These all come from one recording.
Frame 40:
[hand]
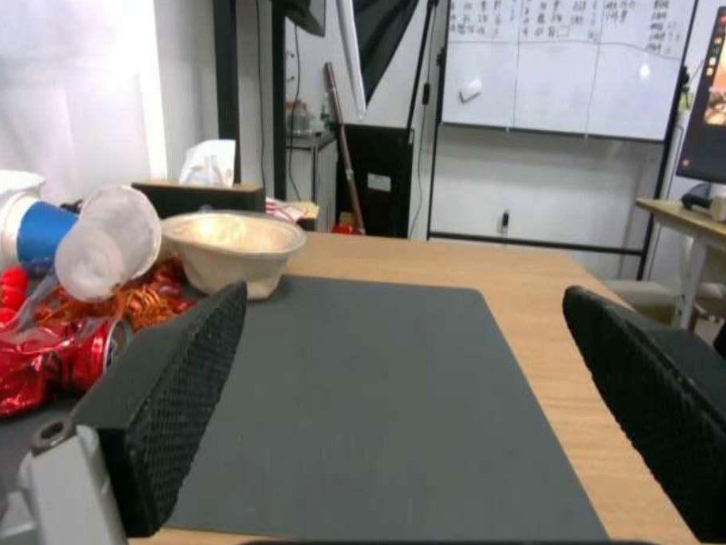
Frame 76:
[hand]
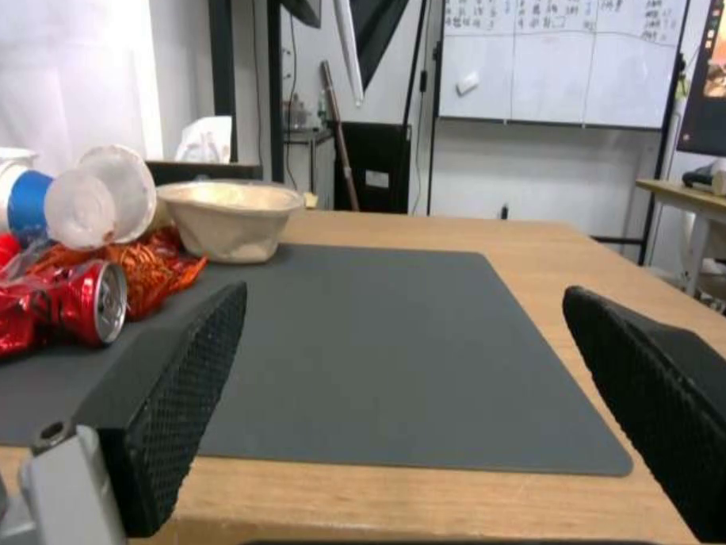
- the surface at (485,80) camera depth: 2.45 m
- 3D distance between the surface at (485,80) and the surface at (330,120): 1.06 m
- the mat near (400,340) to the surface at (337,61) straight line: 2.60 m
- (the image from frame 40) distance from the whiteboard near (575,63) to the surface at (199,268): 2.60 m
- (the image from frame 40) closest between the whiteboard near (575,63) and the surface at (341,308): the surface at (341,308)
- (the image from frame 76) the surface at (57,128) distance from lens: 0.82 m
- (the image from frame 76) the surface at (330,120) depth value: 2.73 m
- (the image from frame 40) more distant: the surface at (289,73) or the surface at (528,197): the surface at (528,197)
